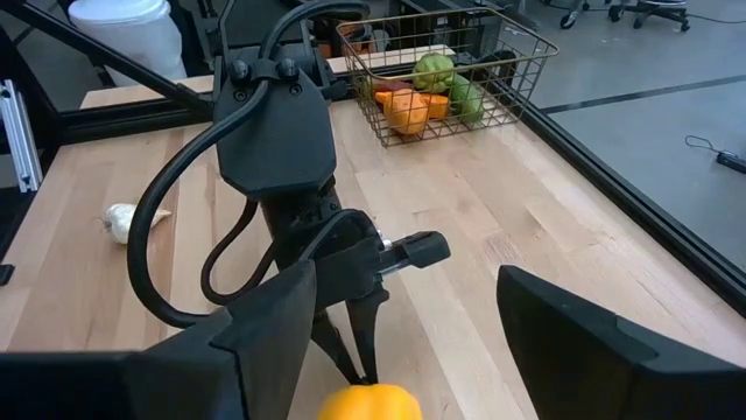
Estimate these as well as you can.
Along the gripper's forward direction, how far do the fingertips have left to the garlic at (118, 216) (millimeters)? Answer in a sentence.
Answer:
The approach depth from the fingertips to the garlic at (118, 216) is about 288 millimeters.
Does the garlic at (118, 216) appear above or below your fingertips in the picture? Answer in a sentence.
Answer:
In the picture, the garlic at (118, 216) is above the fingertips.
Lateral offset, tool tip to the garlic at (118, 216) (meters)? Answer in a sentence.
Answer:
The lateral shift required before the jaws line up with the garlic at (118, 216) is 0.295 meters to the left.
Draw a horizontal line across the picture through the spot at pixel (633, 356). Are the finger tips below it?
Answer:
No.
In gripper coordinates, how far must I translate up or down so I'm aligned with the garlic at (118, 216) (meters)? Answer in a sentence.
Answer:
The up/down move of the end effector in its own frame that lines it up with the garlic at (118, 216) is 0.094 meters down.
